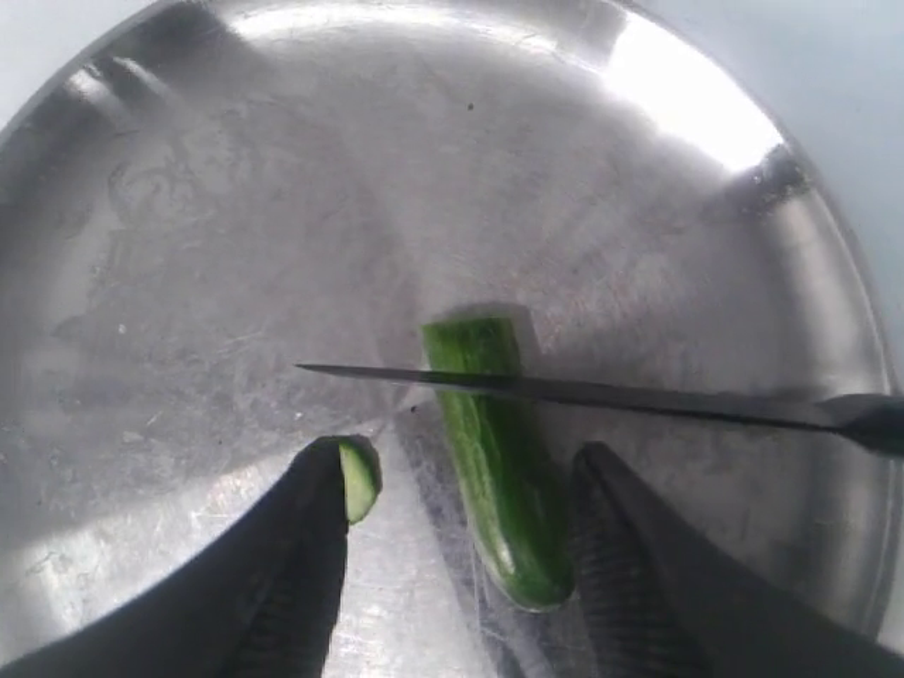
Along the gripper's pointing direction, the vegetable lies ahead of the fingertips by 50 mm.
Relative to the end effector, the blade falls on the right.
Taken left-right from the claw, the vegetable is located 11 mm to the right.
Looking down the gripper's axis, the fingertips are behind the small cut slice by 57 mm.
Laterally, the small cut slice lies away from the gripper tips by 25 mm to the left.
